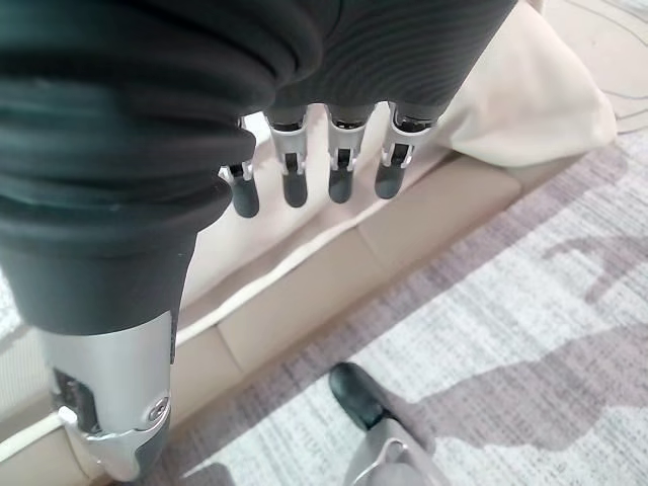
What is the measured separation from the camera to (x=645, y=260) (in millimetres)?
589

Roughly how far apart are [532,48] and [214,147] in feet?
1.46

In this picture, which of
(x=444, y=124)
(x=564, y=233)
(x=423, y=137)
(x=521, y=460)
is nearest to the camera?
(x=423, y=137)

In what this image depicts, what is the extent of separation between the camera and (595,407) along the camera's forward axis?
0.52 meters

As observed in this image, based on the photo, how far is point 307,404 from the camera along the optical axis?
574mm

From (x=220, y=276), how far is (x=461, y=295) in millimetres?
472

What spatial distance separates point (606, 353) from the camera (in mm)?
542

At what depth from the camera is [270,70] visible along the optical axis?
0.07 meters

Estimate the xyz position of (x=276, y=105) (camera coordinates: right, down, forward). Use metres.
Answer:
(-0.012, -0.054, 0.112)

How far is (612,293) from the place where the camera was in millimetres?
577

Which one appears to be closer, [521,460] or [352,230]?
[352,230]

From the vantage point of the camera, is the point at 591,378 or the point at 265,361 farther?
the point at 591,378

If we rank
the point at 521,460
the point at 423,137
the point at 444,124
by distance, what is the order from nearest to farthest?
the point at 423,137 < the point at 444,124 < the point at 521,460

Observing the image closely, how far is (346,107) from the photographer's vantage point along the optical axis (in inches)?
4.42

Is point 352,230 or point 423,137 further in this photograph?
point 352,230

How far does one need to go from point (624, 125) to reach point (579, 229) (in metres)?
0.30

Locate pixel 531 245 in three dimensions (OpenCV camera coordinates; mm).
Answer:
(436, -25, 627)

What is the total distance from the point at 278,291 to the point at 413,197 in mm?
211

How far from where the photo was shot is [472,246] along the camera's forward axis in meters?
0.64

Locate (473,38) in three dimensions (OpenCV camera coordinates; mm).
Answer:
(43, -57, 83)

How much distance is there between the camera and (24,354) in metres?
0.28

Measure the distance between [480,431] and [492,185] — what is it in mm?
401

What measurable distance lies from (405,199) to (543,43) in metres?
0.23
